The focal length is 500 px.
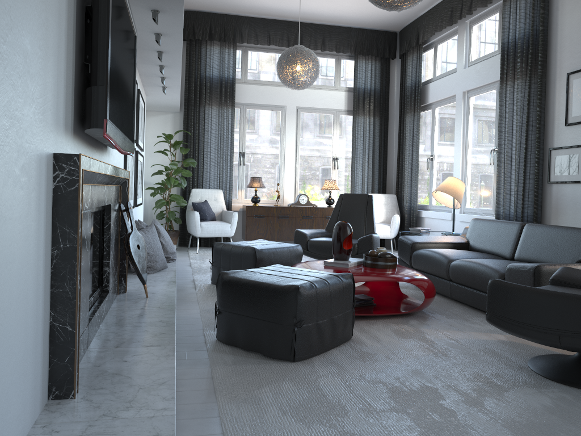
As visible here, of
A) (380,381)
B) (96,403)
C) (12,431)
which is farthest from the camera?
(380,381)

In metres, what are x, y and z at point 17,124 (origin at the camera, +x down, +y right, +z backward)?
(-0.17, -0.65, -1.19)

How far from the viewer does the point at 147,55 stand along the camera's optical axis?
409cm

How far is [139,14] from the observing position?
3.11 m

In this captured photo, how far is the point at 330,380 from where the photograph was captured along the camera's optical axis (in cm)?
218

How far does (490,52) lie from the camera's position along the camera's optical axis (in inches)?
223

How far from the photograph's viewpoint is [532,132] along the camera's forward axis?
477 cm

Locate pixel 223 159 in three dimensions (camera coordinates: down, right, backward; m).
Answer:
(-0.55, -0.96, -7.14)

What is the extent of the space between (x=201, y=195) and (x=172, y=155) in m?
0.75

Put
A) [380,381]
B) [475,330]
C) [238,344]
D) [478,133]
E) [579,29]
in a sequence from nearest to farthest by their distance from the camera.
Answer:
[380,381]
[238,344]
[475,330]
[579,29]
[478,133]

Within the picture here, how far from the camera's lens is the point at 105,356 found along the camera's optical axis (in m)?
1.97

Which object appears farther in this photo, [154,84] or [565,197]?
[154,84]

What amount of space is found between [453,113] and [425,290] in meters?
3.74

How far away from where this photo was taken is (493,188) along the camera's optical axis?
5.50 meters

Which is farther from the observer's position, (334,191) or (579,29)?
(334,191)

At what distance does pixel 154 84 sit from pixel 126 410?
424 centimetres

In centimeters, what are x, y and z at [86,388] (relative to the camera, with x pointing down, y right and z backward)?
(63, -67, -166)

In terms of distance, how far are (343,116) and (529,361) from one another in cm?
562

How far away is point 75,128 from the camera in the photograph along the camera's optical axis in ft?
6.15

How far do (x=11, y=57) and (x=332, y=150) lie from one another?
6614 mm

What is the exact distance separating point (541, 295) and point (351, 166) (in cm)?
550

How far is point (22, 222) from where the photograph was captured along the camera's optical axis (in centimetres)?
126

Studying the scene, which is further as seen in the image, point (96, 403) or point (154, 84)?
point (154, 84)
